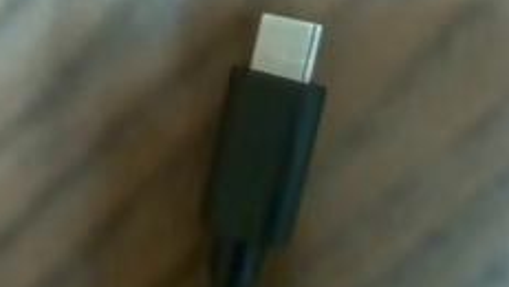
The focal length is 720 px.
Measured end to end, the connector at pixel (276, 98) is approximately 1.1 inches.
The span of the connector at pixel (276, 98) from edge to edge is 0.4 inches.
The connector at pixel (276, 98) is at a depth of 3.3 inches.
